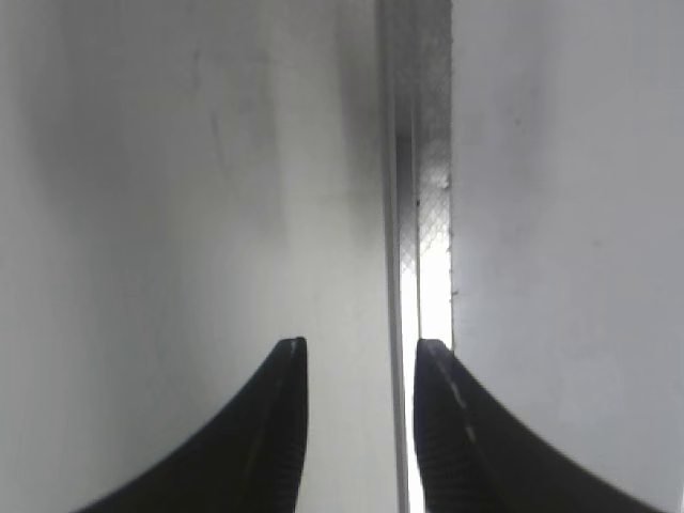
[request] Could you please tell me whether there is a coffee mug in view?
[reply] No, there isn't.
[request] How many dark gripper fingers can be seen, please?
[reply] Two.
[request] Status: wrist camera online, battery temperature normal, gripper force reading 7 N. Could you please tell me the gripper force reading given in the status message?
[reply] 7 N.
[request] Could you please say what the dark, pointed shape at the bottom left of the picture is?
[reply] A gripper finger.
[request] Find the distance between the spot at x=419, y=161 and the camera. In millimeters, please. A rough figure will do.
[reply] 155 mm or so.
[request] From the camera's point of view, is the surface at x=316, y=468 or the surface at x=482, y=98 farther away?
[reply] The surface at x=316, y=468 is further away.
